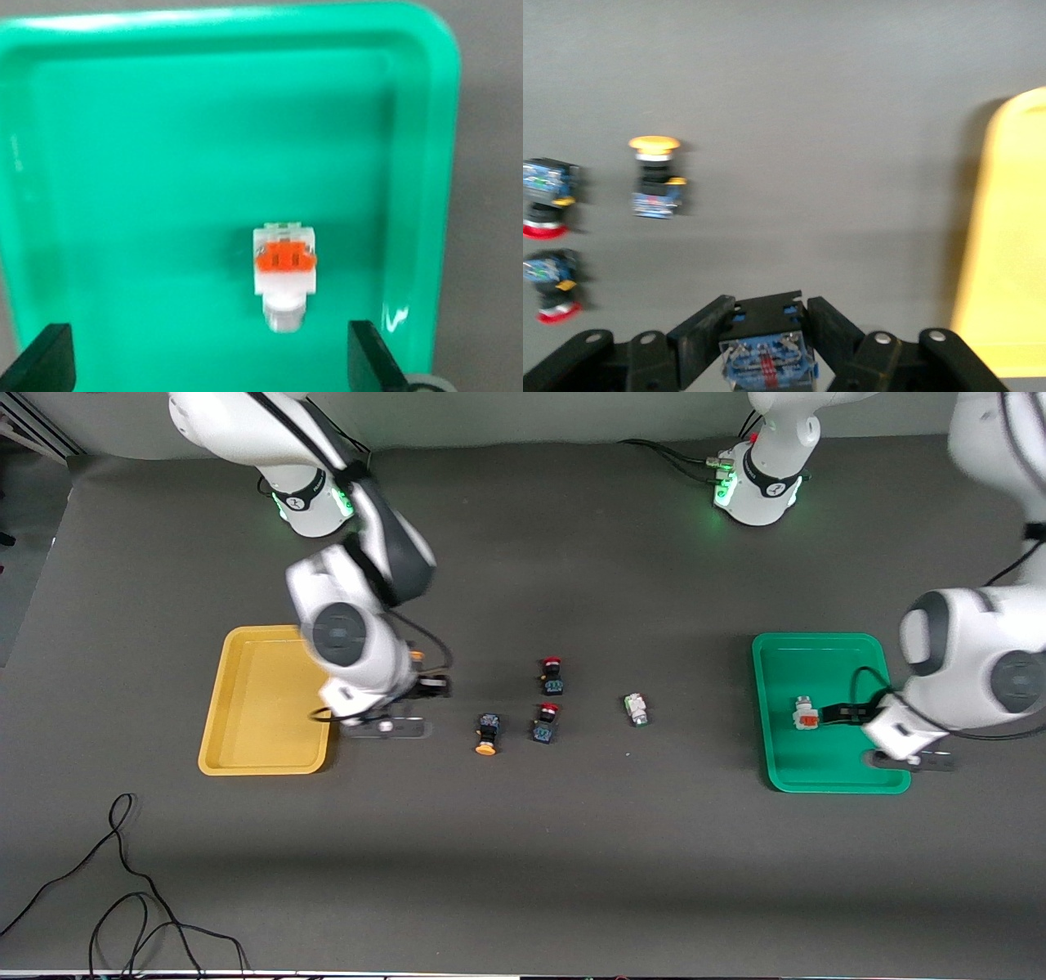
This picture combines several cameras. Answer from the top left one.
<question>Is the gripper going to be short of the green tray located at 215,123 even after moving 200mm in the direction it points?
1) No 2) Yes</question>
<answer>1</answer>
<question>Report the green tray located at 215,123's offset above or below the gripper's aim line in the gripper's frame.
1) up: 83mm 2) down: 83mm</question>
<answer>1</answer>
